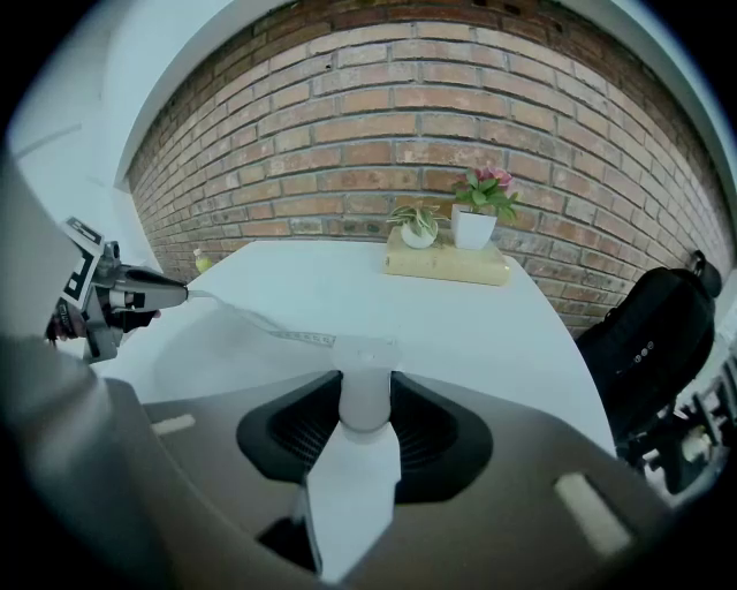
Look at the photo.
- sensor-to-surface at column 219, row 279 distance (mm): 345
- farther from viewpoint the surface at column 219, row 243 vs the surface at column 446, row 292: surface at column 219, row 243
- dist the white tape measure case at column 367, row 402 to the surface at column 446, row 292 (mm): 218
- far object the surface at column 492, row 247 vs the white tape measure case at column 367, row 402: surface at column 492, row 247
- closer one (the surface at column 380, row 302, the surface at column 453, row 325): surface at column 453, row 325
- distance from the surface at column 219, row 279 to the surface at column 393, row 214 (mm): 420
- the surface at column 380, row 302 to the surface at column 219, row 243 straight line (mm): 777
- Euclidean distance the surface at column 492, row 247 to the surface at column 453, row 325 (mm): 197
